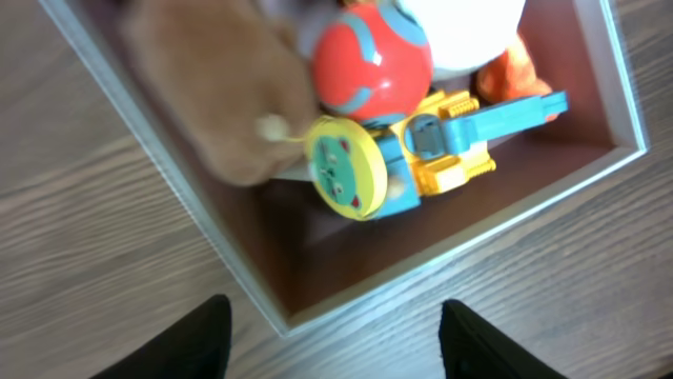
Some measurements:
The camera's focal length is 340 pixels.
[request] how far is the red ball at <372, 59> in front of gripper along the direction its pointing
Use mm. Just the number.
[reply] 83
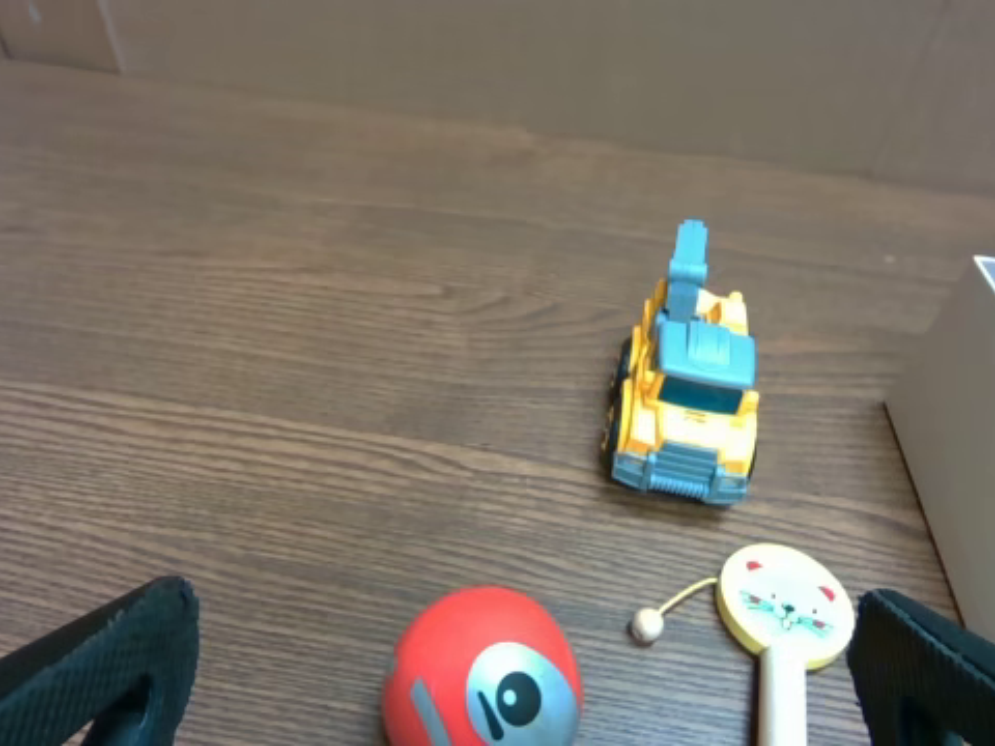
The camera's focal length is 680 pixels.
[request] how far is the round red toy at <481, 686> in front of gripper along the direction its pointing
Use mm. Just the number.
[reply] 51
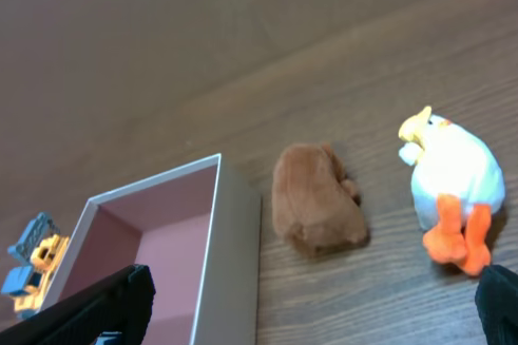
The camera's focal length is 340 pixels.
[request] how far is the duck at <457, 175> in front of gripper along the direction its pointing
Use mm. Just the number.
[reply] 168
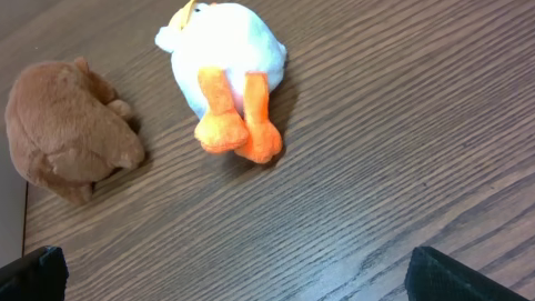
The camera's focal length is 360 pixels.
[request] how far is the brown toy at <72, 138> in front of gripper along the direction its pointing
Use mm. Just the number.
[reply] 147
